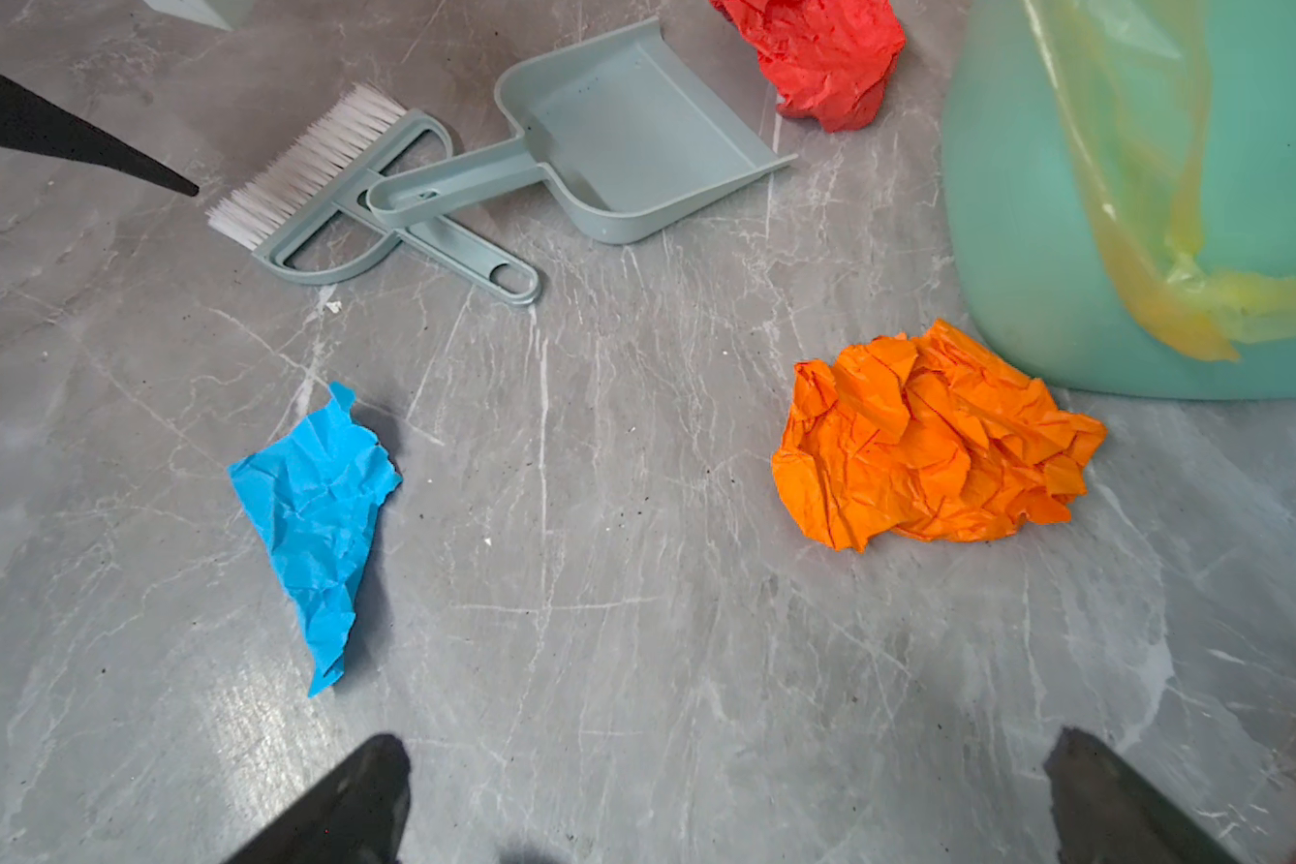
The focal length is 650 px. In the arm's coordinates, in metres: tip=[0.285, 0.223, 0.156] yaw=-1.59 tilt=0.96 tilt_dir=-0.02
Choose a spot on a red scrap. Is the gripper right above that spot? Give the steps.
Red scrap: at (823, 31)
Spot straight below the gripper: (720, 765)
Offset right in the picture ~ 0.061 m
Offset up in the picture ~ 0.346 m
Picture right, in the arm's axes = (cos(yaw), sin(yaw)) = (cos(-1.59), sin(-1.59)) = (-0.019, -1.000)
Picture up, in the arm's axes = (-sin(yaw), cos(yaw)) = (1.000, -0.019)
Move = offset right * picture right + offset up * picture up = 0.061 * (-0.019, -1.000) + 0.346 * (1.000, -0.019) = (0.345, -0.068) m
Goal = tip + move = (0.285, 0.223) + (0.345, -0.068) = (0.630, 0.155) m
Length of the move = sqrt(0.345**2 + (-0.068)**2) = 0.352 m
Lined up (within 0.02 m)? 0.352 >= 0.02, so no
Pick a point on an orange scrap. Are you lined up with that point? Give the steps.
Orange scrap: at (934, 447)
Spot straight below the gripper: (720, 765)
Offset right in the picture ~ 0.084 m
Offset up in the picture ~ 0.102 m
Picture right, in the arm's axes = (cos(yaw), sin(yaw)) = (cos(-1.59), sin(-1.59)) = (-0.019, -1.000)
Picture up, in the arm's axes = (-sin(yaw), cos(yaw)) = (1.000, -0.019)
Move = offset right * picture right + offset up * picture up = 0.084 * (-0.019, -1.000) + 0.102 * (1.000, -0.019) = (0.100, -0.086) m
Goal = tip + move = (0.285, 0.223) + (0.100, -0.086) = (0.385, 0.137) m
Length of the move = sqrt(0.100**2 + (-0.086)**2) = 0.132 m
Lined up (within 0.02 m)? 0.132 >= 0.02, so no
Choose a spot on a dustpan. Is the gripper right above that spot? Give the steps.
Dustpan: at (636, 143)
Spot straight below the gripper: (720, 765)
Offset right in the picture ~ -0.043 m
Offset up in the picture ~ 0.273 m
Picture right, in the arm's axes = (cos(yaw), sin(yaw)) = (cos(-1.59), sin(-1.59)) = (-0.019, -1.000)
Picture up, in the arm's axes = (-sin(yaw), cos(yaw)) = (1.000, -0.019)
Move = offset right * picture right + offset up * picture up = -0.043 * (-0.019, -1.000) + 0.273 * (1.000, -0.019) = (0.274, 0.038) m
Goal = tip + move = (0.285, 0.223) + (0.274, 0.038) = (0.559, 0.261) m
Length of the move = sqrt(0.274**2 + 0.038**2) = 0.277 m
Lined up (within 0.02 m)? 0.277 >= 0.02, so no
